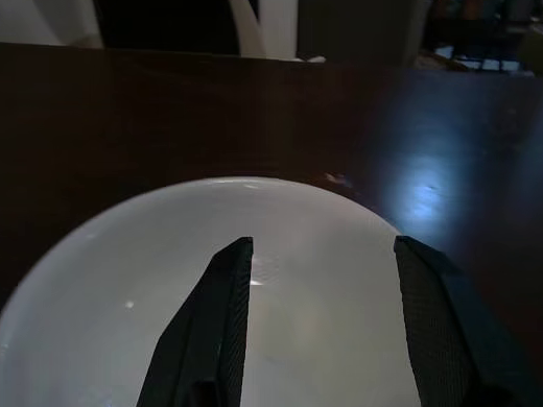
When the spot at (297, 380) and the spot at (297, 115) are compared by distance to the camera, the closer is the spot at (297, 380).
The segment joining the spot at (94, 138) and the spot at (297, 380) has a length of 24.9 cm.
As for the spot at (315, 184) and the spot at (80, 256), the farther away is the spot at (315, 184).
